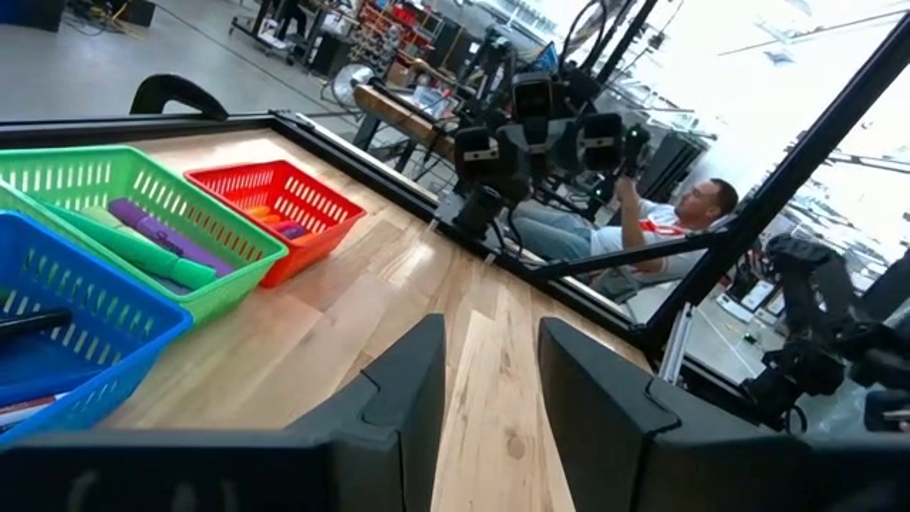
Q1. With depth held fixed, what translation aligns the gripper with the blue basket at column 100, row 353 in cm?
A1. Left: 20.4 cm, down: 7.6 cm

Q2. is the purple marker at column 124, row 211 more right than the gripper fingers
True or false?
A2. False

Q3. Would moving the gripper 5 cm in its pointing direction leave it still before the blue basket? True or false?
A3. True

Q4. Can you tell how far the purple marker at column 124, row 211 is from the camera in cm?
A4. 33.1 cm

